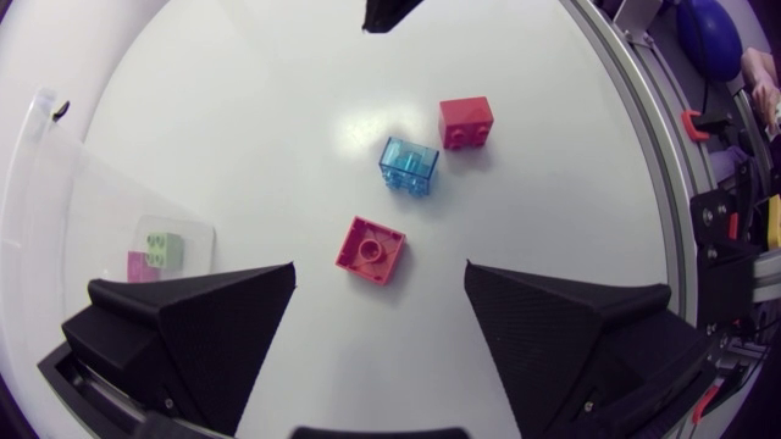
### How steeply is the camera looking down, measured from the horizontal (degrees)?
77

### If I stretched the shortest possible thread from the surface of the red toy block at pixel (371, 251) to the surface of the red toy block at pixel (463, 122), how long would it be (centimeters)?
6.4

